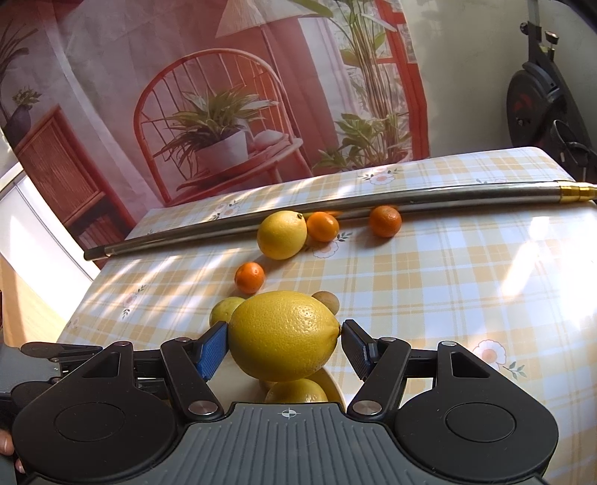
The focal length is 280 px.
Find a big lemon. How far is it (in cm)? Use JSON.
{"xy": [283, 335], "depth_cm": 11.7}
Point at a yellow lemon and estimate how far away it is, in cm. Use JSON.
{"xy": [283, 231], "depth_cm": 30.4}
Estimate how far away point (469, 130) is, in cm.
102.1
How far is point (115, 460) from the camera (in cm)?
3.4
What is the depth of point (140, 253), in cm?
50.4
